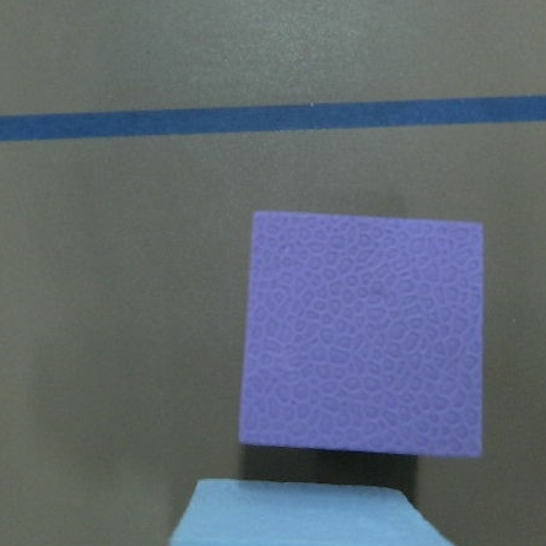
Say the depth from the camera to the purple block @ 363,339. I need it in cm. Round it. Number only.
14
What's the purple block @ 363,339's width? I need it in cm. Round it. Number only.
6
